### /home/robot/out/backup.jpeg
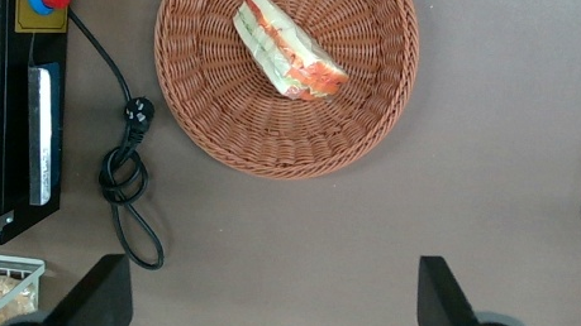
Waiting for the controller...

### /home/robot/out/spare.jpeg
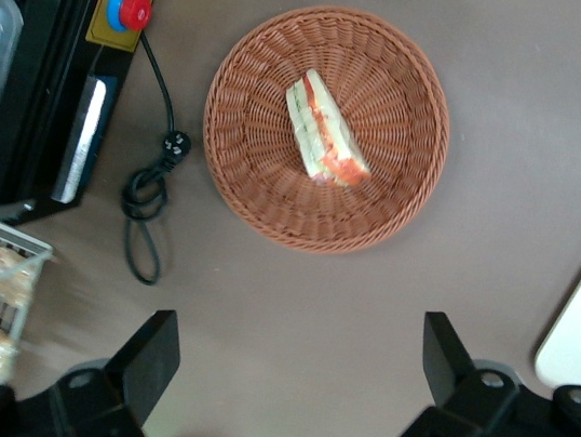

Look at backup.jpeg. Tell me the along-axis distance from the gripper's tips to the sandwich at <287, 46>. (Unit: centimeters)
33.6
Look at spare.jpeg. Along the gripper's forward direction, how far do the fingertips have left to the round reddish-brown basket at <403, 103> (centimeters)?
38.0
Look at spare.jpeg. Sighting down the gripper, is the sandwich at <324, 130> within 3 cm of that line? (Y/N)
N
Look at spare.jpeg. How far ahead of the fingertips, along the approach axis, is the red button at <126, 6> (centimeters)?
33.5
